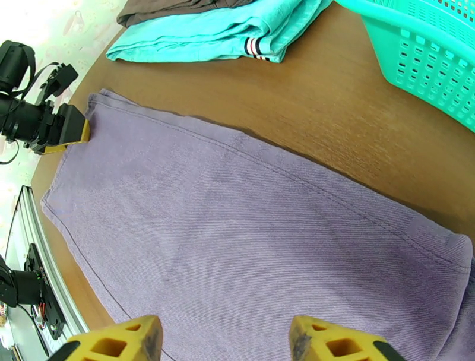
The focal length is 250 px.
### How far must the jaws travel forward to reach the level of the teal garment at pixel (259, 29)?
20 cm

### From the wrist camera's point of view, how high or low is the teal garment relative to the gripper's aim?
up by 14 cm

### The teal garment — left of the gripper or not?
no

